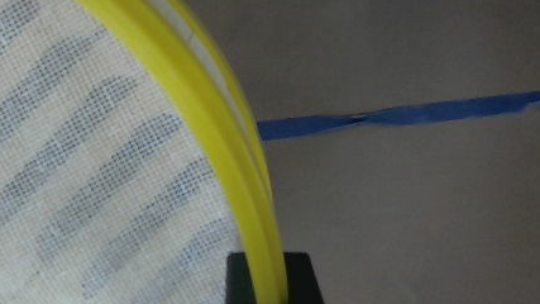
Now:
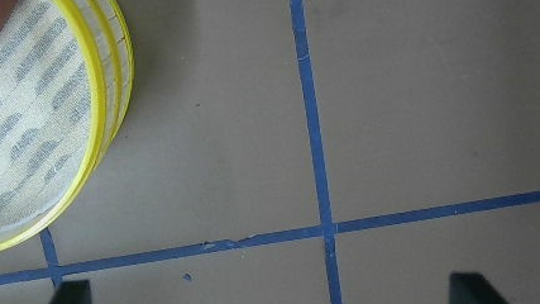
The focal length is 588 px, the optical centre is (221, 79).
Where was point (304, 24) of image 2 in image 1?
hidden
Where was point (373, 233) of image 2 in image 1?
out of view
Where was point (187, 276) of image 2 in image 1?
out of view
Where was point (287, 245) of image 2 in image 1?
out of view
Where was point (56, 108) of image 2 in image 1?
out of view
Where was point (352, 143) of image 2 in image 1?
out of view
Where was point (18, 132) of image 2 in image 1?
out of view
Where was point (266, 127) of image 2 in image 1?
out of view
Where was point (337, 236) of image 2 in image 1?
out of view
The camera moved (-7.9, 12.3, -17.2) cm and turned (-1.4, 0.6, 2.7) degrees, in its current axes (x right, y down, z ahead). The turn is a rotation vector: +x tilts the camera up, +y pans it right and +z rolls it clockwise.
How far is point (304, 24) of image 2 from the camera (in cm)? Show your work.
In image 1: hidden, so can't triangulate
Depth by eye ≈ 47.3 cm
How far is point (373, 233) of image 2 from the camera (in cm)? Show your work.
In image 1: out of view, so can't triangulate
Depth by eye ≈ 51.0 cm
